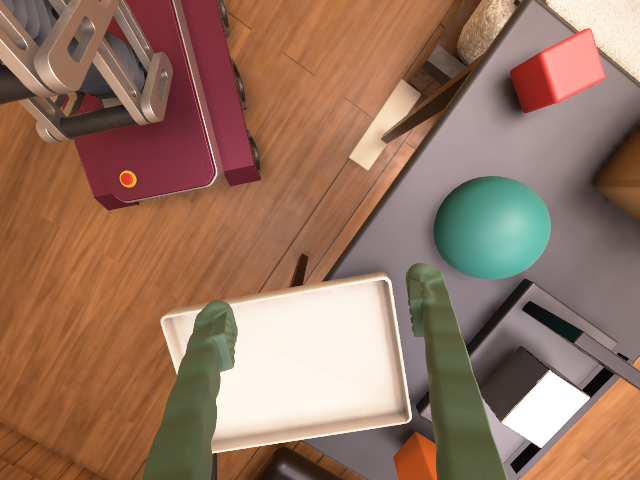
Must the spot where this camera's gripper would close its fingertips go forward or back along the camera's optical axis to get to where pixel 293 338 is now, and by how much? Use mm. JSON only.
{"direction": "forward", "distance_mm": 213}

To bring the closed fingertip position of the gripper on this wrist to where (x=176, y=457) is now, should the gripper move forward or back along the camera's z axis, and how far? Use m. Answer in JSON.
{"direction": "back", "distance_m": 0.097}

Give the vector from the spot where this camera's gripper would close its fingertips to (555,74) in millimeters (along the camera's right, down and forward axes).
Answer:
(220, -189, 108)

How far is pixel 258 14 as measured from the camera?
3.317 feet

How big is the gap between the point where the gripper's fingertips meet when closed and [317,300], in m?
0.207

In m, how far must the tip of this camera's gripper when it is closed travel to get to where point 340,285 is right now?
0.179

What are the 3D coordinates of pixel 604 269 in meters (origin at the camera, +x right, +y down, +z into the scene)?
(0.347, 0.036, 0.365)

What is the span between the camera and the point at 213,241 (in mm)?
1163

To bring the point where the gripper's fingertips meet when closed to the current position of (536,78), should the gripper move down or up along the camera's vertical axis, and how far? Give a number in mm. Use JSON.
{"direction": "up", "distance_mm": 193}

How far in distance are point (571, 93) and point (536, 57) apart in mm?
47

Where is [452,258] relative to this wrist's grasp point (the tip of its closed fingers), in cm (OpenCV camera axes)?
(14.9, -1.4, 16.7)

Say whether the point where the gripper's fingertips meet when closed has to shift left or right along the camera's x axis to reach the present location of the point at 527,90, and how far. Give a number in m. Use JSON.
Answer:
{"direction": "right", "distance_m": 0.215}

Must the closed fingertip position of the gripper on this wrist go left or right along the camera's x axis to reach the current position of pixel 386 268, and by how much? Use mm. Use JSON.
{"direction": "right", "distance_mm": 82}

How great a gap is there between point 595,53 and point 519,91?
0.062 meters

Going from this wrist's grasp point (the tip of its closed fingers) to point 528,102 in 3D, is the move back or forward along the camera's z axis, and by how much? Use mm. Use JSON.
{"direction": "forward", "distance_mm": 145}

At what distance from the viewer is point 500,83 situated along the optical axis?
0.326 m

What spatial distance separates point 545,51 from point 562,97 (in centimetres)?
4.5

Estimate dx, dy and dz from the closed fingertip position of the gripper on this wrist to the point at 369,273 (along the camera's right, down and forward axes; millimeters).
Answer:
(60, 6, 194)

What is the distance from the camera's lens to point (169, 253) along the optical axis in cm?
117.5

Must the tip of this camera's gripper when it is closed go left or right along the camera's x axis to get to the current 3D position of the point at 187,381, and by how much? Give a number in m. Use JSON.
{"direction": "left", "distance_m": 0.046}
